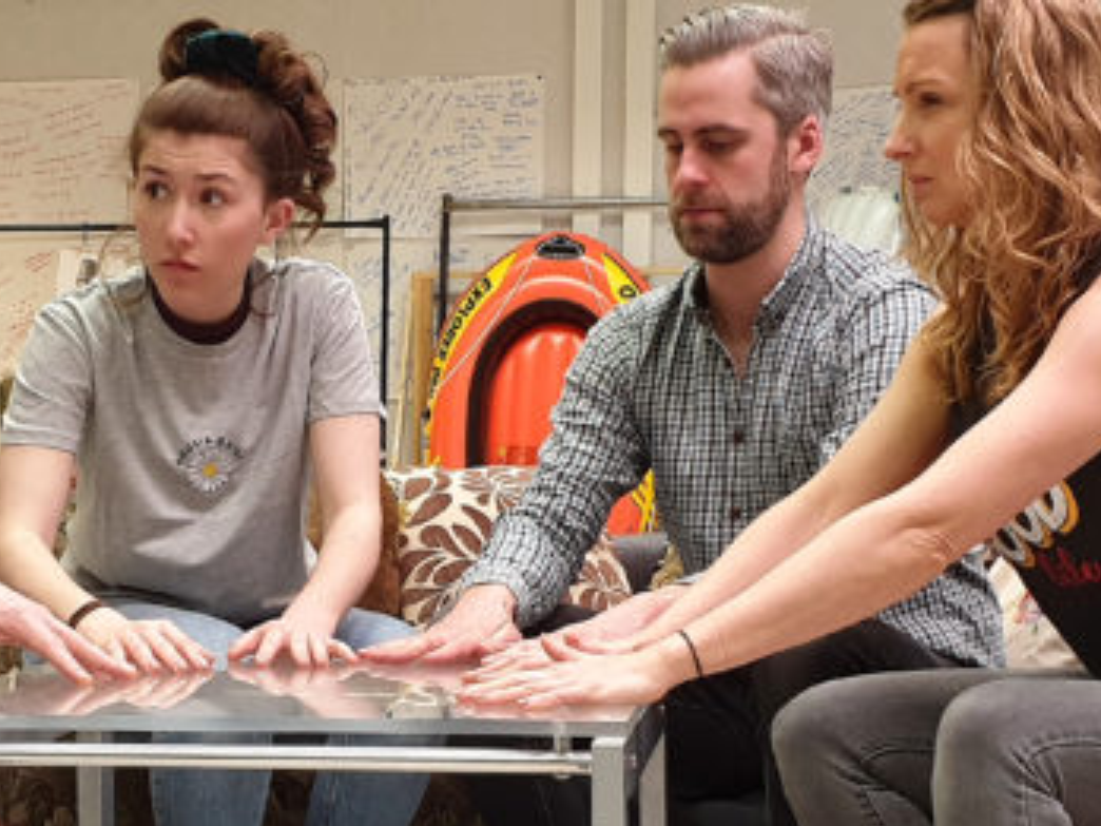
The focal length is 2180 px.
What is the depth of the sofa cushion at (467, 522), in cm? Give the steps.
Opposite edges: (398, 561), (621, 561)
Physical span ≈ 28.7 cm
Span in the image = 621 - 398 = 223 px
Depth = focal length * physical span / span in the image = 2180 * 28.7 / 223 = 280.6 cm
